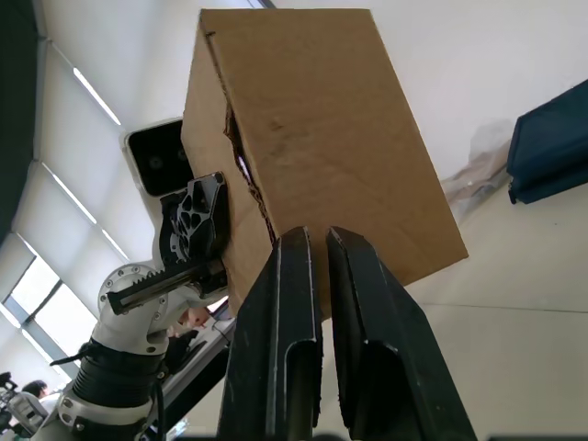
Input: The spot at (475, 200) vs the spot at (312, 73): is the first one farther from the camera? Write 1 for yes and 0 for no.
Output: 1
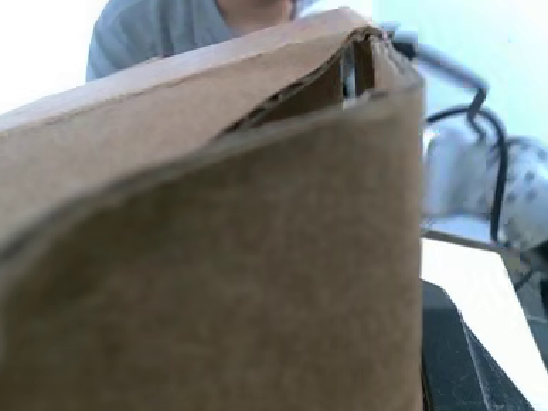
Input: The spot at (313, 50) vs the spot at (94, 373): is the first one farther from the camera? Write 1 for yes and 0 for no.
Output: 1
